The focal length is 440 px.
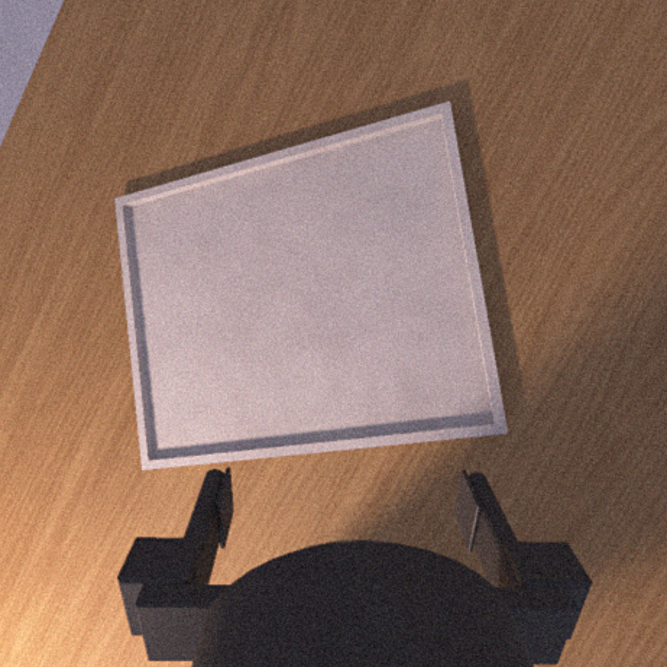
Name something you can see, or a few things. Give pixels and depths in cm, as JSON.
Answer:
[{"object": "tray", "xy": [310, 301], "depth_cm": 37.8}]

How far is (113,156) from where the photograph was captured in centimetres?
44.3

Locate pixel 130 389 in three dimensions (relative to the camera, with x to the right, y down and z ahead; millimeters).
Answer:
(-194, 54, 418)

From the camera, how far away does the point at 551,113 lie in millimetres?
347

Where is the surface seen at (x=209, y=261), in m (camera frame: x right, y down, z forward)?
(-0.114, -0.066, 0.404)

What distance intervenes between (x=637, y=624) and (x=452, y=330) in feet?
0.782

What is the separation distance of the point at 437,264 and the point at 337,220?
9.2 cm

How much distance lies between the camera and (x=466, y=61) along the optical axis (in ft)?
1.199

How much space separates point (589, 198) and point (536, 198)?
0.119ft

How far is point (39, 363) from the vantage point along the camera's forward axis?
44.6 centimetres

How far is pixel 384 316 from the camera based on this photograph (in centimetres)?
36.2

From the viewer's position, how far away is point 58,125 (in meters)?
0.463

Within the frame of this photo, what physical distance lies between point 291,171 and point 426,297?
162mm

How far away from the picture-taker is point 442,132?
0.363 meters

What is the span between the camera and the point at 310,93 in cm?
39.6
